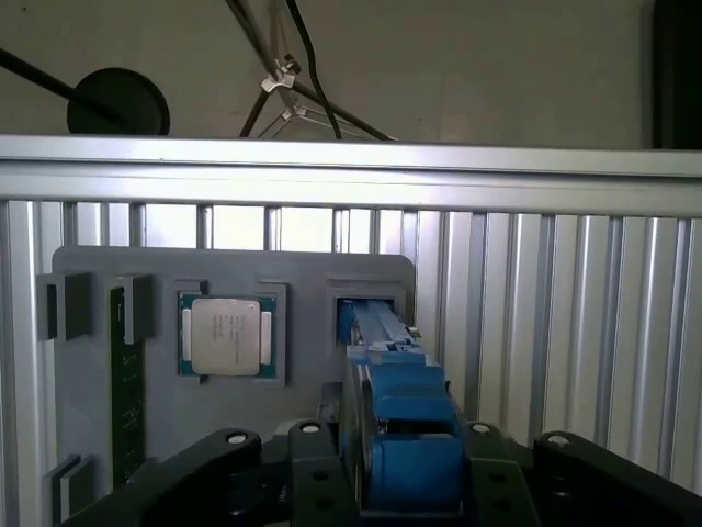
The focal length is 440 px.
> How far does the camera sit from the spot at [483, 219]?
Roughly 25.4 cm from the viewpoint.
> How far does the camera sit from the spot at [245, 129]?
Roughly 80.3 cm from the viewpoint.
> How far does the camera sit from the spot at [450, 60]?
Roughly 106.2 cm from the viewpoint.
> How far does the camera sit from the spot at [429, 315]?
Roughly 25.4 cm from the viewpoint.
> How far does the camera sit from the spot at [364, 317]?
Roughly 19.3 cm from the viewpoint.
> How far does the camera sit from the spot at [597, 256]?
Roughly 25.4 cm from the viewpoint.
